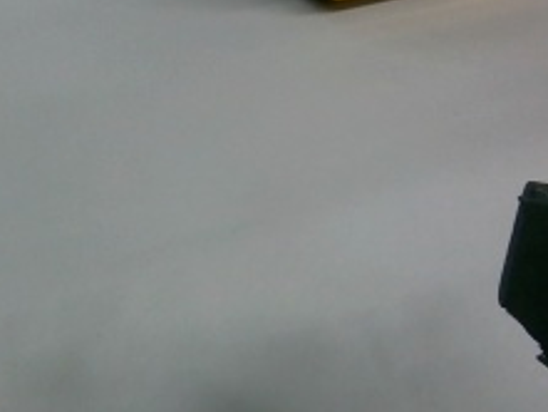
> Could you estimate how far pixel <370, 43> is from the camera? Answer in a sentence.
Relative to the camera, pixel <370, 43> sits at a depth of 27 centimetres.
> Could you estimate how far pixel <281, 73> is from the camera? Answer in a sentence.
Relative to the camera, pixel <281, 73> sits at a depth of 25 centimetres.
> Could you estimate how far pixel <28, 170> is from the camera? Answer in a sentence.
Relative to the camera, pixel <28, 170> sits at a depth of 19 centimetres.
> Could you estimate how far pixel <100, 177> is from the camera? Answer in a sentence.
Relative to the camera, pixel <100, 177> sits at a depth of 19 centimetres.
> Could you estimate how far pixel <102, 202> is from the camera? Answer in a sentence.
Relative to the camera, pixel <102, 202> sits at a depth of 19 centimetres.
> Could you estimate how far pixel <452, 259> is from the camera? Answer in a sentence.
Relative to the camera, pixel <452, 259> sits at a depth of 18 centimetres.
